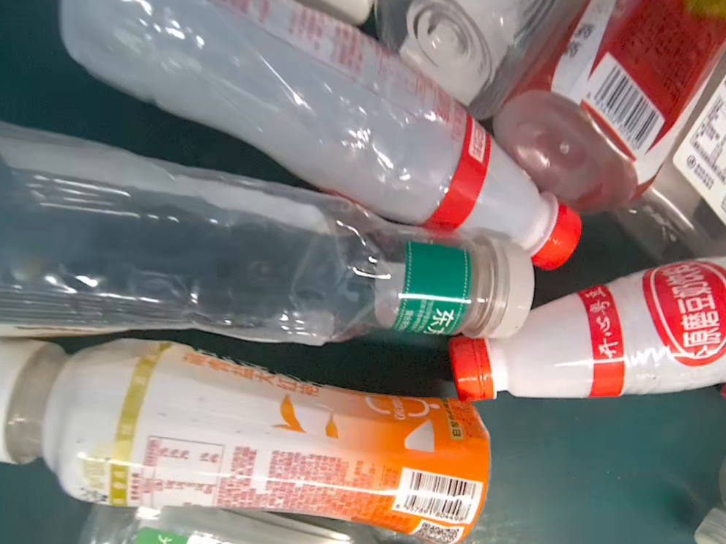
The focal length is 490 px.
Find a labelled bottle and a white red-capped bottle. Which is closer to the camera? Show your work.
Labelled bottle: at (175, 23), depth ≈ 14.5 cm
White red-capped bottle: at (688, 325), depth ≈ 20.7 cm
Comparison: 14.5 < 20.7
Answer: labelled bottle
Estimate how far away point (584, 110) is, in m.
0.183
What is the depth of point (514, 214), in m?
0.210
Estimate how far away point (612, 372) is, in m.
0.215
